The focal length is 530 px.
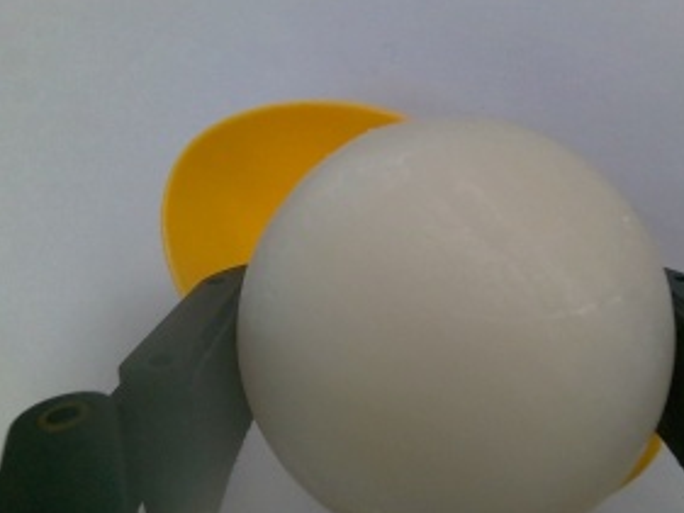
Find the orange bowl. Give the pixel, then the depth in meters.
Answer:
[234,185], 0.151 meters

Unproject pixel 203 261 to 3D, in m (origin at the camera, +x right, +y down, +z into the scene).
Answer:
(-0.036, 0.001, 0.143)

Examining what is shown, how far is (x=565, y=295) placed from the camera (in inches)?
2.48

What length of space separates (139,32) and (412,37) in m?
0.118

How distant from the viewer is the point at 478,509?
0.211ft

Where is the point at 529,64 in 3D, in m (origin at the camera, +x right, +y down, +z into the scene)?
(0.069, -0.071, 0.190)

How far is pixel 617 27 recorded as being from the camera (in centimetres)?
18.6

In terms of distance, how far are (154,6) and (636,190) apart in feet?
0.690

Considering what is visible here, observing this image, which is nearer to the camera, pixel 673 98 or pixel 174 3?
pixel 673 98

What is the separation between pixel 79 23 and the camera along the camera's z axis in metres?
0.245

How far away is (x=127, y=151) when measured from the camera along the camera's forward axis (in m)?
0.220

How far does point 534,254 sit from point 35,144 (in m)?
0.229

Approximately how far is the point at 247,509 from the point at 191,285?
81 mm

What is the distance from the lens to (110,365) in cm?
19.6

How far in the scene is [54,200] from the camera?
0.221 metres

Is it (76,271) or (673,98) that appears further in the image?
(76,271)

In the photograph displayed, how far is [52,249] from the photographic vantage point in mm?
215

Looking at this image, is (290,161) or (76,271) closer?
(290,161)

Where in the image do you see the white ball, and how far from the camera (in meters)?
[453,339], 0.064 meters
